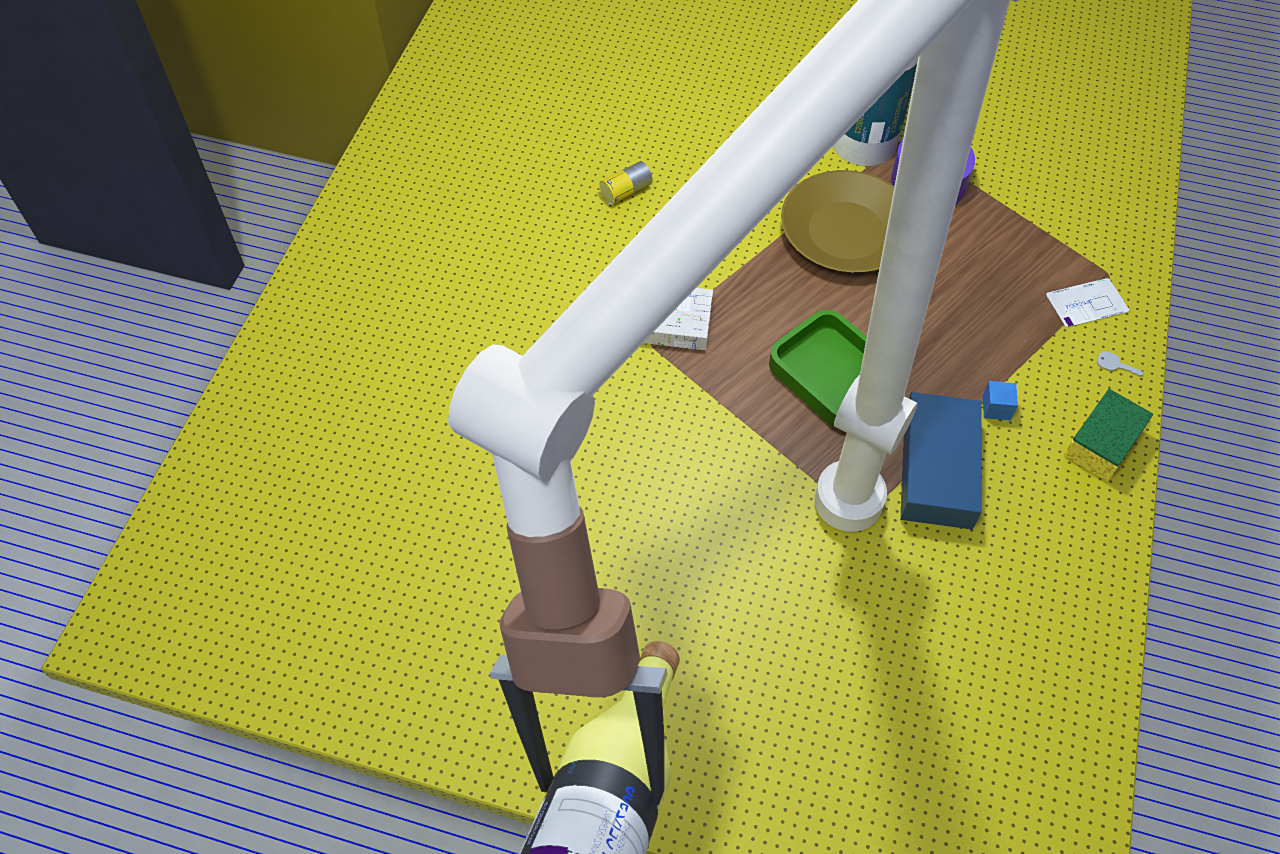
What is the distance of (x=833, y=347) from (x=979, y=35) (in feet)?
2.54

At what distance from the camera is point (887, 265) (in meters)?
0.92

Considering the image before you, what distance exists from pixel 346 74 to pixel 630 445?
126.6cm

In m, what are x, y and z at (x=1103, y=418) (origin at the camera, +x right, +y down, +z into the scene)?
(0.513, -0.009, 1.347)

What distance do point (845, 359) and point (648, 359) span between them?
23.2cm

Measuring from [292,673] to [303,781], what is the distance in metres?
0.70

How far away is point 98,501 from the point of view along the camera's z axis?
6.871 feet

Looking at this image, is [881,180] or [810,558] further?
[881,180]

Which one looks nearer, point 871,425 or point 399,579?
point 871,425

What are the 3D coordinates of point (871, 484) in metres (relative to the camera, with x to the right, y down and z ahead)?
(0.240, 0.060, 1.260)

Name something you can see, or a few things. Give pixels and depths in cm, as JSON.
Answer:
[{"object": "tray", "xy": [820, 361], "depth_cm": 142.9}, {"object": "battery", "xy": [626, 182], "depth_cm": 154.5}]

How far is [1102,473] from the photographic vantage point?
4.403ft

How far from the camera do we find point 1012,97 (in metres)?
1.68

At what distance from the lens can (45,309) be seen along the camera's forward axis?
91.20 inches

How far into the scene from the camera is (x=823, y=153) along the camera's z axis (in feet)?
2.13

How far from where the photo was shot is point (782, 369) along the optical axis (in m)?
1.40

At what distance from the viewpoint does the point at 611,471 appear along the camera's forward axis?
1351 millimetres

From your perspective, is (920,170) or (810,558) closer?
(920,170)
